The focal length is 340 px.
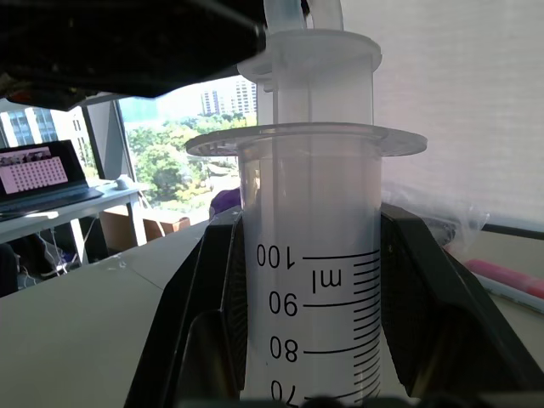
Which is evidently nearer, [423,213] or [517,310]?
[517,310]

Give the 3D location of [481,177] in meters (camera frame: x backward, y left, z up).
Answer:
(-0.670, -0.431, 0.055)

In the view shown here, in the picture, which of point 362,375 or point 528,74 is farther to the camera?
point 528,74

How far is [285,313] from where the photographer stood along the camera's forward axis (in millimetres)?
78

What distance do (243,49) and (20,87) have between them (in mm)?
80

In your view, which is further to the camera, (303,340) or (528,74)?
(528,74)

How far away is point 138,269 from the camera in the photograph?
1.847 feet

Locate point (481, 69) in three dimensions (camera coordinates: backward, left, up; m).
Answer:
(-0.611, -0.394, 0.250)

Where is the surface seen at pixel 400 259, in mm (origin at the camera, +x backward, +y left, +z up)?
(-73, -29, -12)

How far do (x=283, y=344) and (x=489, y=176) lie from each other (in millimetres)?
733

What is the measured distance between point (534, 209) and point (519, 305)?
364 mm

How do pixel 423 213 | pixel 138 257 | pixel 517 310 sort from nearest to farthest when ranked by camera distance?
pixel 517 310, pixel 423 213, pixel 138 257

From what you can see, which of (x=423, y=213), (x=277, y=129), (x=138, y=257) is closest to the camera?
(x=277, y=129)

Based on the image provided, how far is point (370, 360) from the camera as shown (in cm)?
8.3

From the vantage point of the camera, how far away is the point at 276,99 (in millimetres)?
83

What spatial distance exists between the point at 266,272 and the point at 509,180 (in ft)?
2.405

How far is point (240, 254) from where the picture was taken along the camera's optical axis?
0.268 ft

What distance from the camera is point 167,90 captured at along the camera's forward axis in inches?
3.07

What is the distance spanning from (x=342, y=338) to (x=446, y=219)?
45.5cm

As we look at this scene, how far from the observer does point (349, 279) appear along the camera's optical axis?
7.7 cm

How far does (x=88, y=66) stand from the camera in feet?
0.249

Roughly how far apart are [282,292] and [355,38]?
0.200 feet

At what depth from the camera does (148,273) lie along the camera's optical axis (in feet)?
1.797
